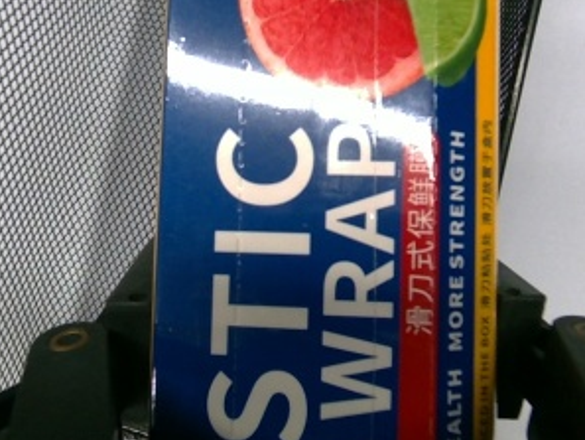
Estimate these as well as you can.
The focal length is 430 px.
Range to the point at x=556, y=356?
0.067 m

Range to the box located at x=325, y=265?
0.064 m

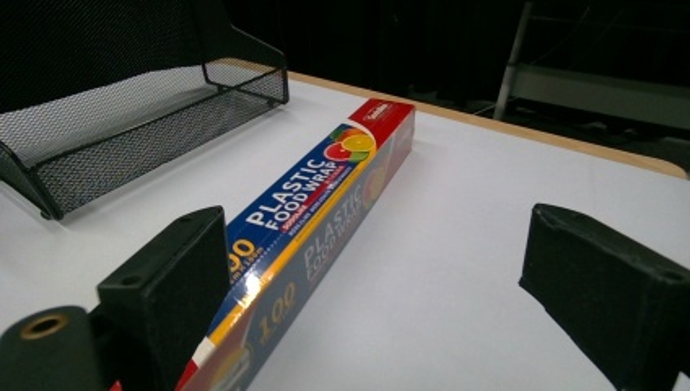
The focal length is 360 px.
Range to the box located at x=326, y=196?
0.246 m

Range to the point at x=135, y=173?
0.348 m

